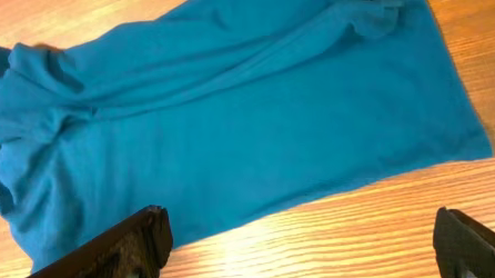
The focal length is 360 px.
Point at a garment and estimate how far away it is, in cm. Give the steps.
Pixel: (242, 106)
Opposite edges: (181, 5), (244, 223)
Apparent size = √((244 − 181)² + (223 − 5)²) = 227 px
Real size ≈ 30.6 cm
Distance from the camera = focal length × real size / apparent size = 360 × 30.6 / 227 = 48.5 cm
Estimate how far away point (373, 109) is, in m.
0.433
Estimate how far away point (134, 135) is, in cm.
50.9
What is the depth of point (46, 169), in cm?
52.9
